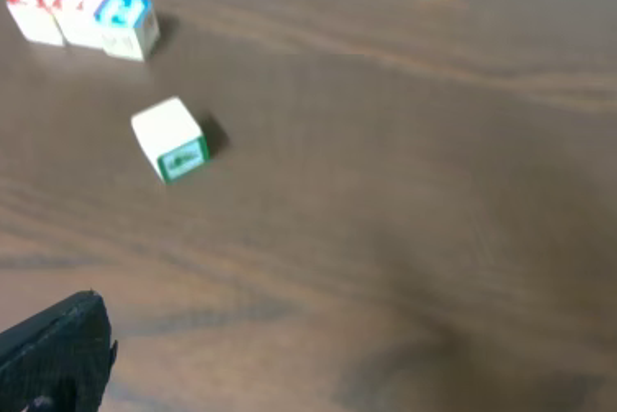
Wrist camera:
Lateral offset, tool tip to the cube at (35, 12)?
left 219 millimeters
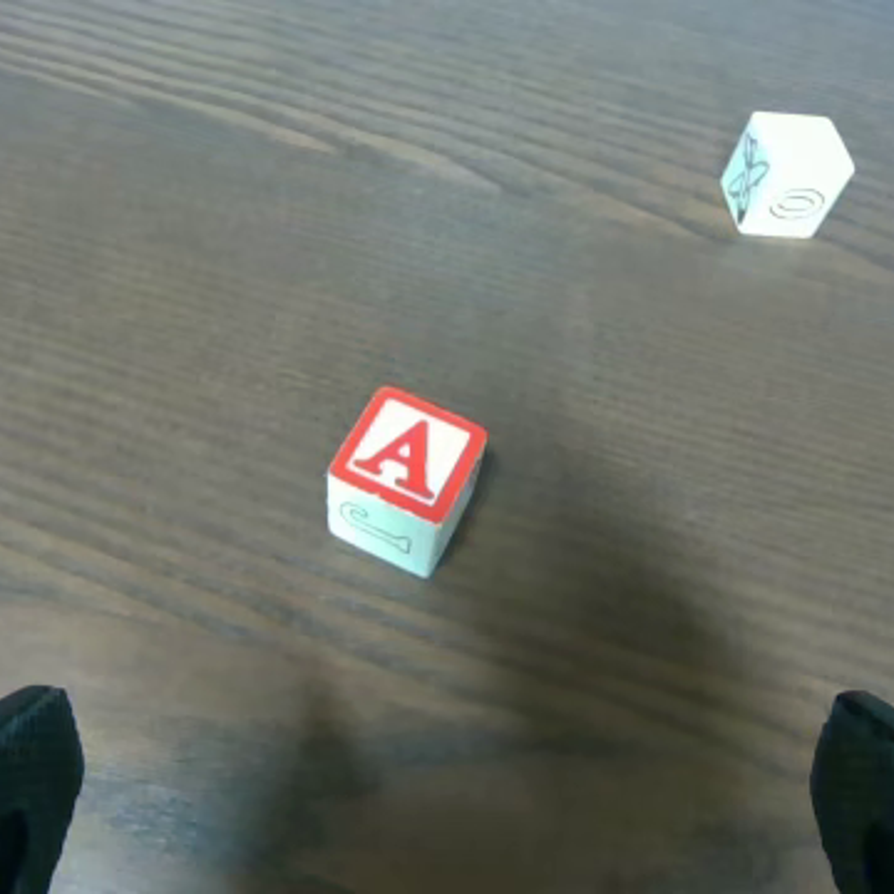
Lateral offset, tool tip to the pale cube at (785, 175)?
right 117 millimeters
